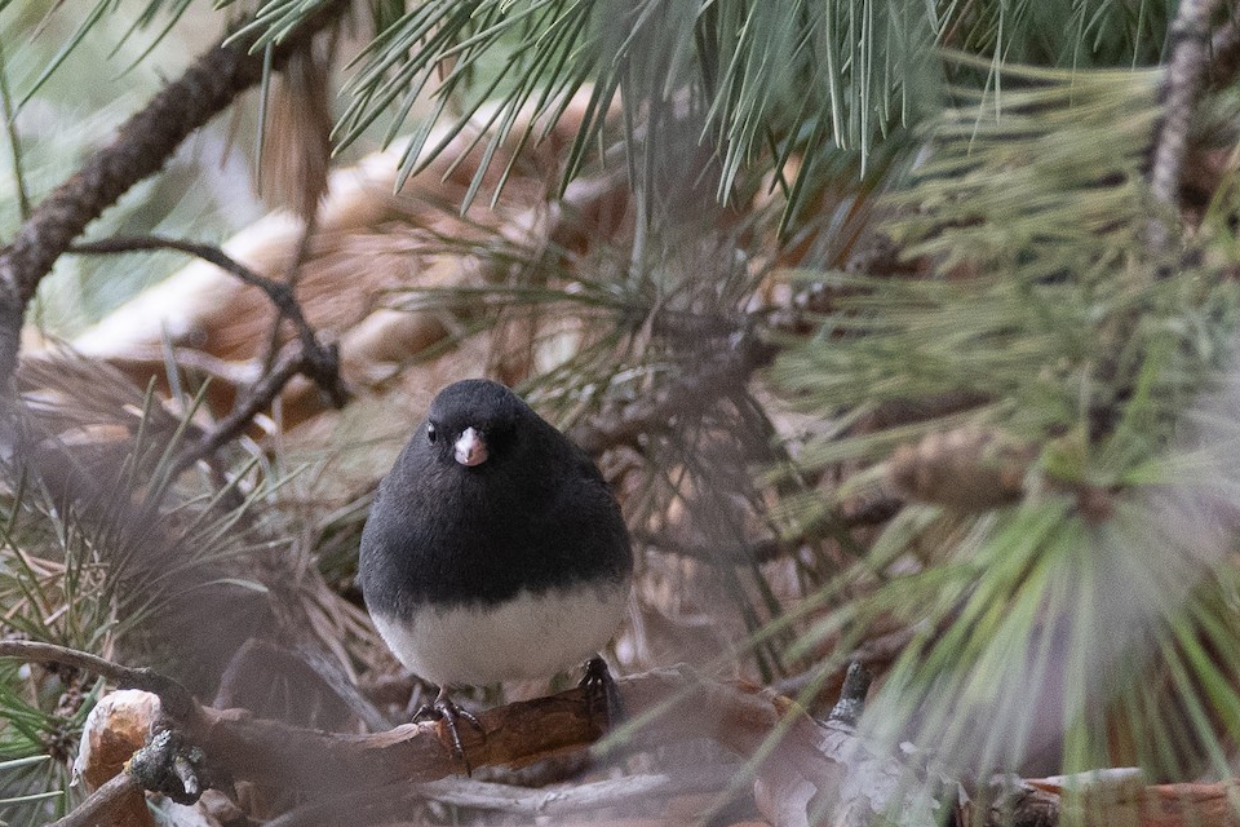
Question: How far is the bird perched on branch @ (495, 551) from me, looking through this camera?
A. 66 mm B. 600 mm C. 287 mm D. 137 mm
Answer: B

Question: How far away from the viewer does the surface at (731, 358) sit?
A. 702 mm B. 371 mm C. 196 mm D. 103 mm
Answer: A

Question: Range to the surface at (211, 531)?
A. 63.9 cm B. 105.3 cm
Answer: A

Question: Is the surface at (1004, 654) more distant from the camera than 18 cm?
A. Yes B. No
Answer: A

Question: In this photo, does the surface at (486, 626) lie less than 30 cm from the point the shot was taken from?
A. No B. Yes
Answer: A

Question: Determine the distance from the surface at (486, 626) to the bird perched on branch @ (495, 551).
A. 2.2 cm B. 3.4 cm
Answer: A

